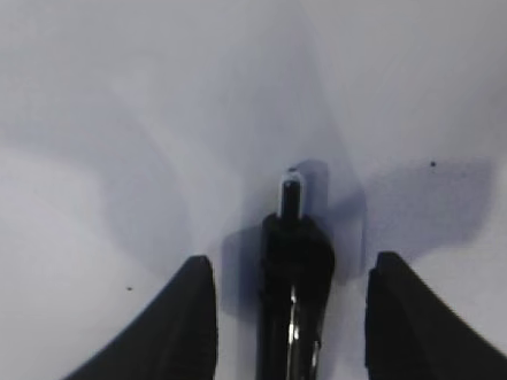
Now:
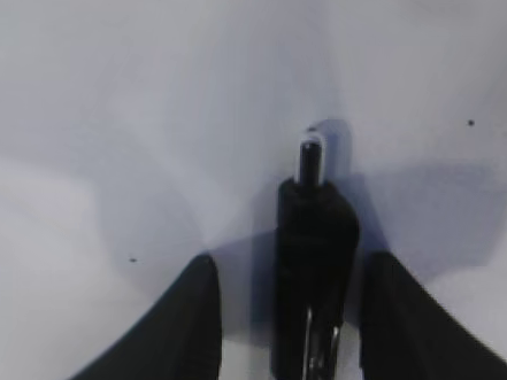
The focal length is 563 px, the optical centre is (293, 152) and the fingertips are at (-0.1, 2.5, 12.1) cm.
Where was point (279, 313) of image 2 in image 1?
[263, 335]
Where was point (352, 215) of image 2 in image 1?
[328, 246]
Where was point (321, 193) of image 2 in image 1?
[300, 228]
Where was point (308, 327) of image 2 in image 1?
[289, 351]
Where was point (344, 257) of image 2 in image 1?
[322, 282]
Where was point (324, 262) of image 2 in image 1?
[304, 288]
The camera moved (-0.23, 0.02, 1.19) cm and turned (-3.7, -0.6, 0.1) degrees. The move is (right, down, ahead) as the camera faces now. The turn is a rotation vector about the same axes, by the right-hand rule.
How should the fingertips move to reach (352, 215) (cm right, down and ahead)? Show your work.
In image 1: (328, 246)
Lens distortion: small
Corrected for the turn = (328, 246) rotated by (3.7, 0.6, -0.1) degrees = (334, 209)
Shift in x = 334 - 352 = -18 px
Pixels from centre = 334 - 293 = 41 px
Depth = (focal length * move right - pixels from centre * move ahead) / shift = (563 * (-0.23) - 41 * 1.19) / (-18) = (-129.49 - 48.79) / (-18) = -178.28 / (-18) = 9.9 cm
Right of the camera = (x - centre x) * depth / focal length = (352 - 293) * 9.9 / 563 = 1.0 cm
Down from the camera = (y - centre y) * depth / focal length = (215 - 152) * 9.9 / 563 = 1.1 cm
Offset = (right, down, depth) - fingertips = (1.0, 1.1, 9.9) - (-0.1, 2.5, 12.1) = (1.1, -1.4, -2.2) cm
If I closed now, would that point be between the fingertips? no
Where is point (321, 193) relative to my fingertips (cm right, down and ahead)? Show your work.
In image 1: (300, 228)
Lens distortion: small, but the shift is too small to rely on once the turn is undone
Depth ~ 10.5 cm
Right of the camera = (x - centre x) * depth / focal length = (321 - 293) * 10.5 / 563 = 0.5 cm
Down from the camera = (y - centre y) * depth / focal length = (193 - 152) * 10.5 / 563 = 0.8 cm
Offset = (right, down, depth) - fingertips = (0.5, 0.8, 10.5) - (-0.1, 2.5, 12.1) = (0.6, -1.7, -1.6) cm
If I closed now, would that point be between the fingertips? no
